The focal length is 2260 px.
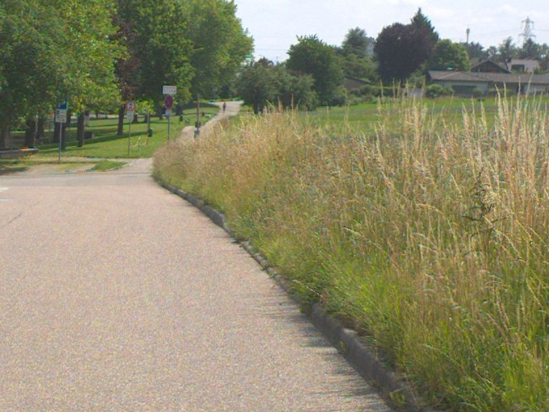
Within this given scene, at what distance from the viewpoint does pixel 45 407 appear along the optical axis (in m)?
11.7

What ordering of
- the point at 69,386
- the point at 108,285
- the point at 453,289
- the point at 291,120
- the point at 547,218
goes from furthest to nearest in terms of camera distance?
the point at 291,120
the point at 108,285
the point at 69,386
the point at 453,289
the point at 547,218

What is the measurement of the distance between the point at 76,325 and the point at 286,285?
4.24 meters

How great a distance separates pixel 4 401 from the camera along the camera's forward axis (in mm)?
11848

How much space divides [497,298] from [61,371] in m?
3.63

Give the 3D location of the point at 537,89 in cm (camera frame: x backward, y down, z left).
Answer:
(-1308, -66, -151)

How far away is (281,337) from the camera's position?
15498mm

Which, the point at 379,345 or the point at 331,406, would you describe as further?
the point at 379,345

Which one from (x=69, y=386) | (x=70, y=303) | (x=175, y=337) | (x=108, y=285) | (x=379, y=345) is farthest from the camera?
(x=108, y=285)

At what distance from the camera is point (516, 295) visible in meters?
9.71

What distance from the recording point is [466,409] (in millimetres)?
10526

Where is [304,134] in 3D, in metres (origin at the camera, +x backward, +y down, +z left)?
(-28.79, -0.90, -0.38)

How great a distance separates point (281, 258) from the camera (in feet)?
75.1

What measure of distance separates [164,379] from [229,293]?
633cm

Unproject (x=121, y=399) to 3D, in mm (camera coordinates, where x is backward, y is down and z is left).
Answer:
(-12091, 1022, 814)

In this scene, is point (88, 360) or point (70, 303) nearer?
point (88, 360)

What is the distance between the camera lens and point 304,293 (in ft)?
63.1

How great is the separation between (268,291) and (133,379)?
6.65m

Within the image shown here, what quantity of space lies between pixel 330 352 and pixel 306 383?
63.9 inches

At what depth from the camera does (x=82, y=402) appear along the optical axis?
39.2 ft

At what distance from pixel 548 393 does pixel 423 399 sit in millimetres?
2882

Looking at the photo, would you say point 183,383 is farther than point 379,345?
No

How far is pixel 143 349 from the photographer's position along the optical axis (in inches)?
575
